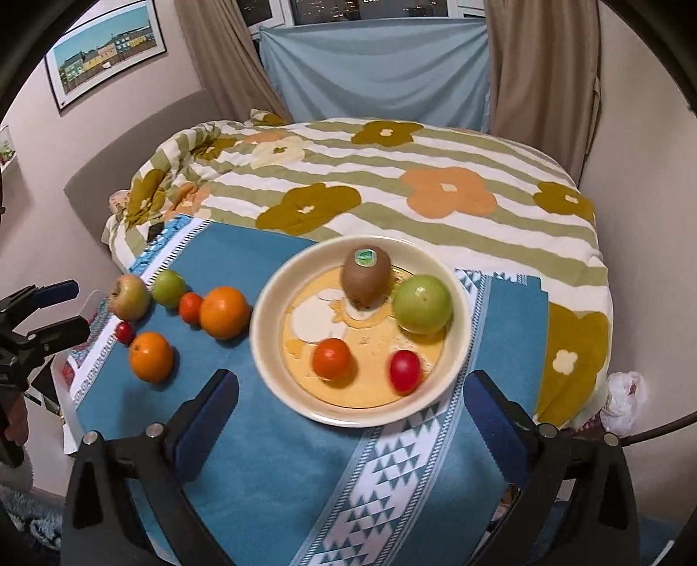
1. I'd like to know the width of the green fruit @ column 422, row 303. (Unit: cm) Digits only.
5.1
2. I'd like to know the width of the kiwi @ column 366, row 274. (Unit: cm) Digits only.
4.9
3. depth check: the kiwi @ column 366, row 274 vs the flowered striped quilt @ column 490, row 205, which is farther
flowered striped quilt
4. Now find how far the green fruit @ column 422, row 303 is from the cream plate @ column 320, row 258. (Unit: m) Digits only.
0.132
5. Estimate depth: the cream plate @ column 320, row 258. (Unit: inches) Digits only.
11.6
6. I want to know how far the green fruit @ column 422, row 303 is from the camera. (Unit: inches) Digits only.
8.4
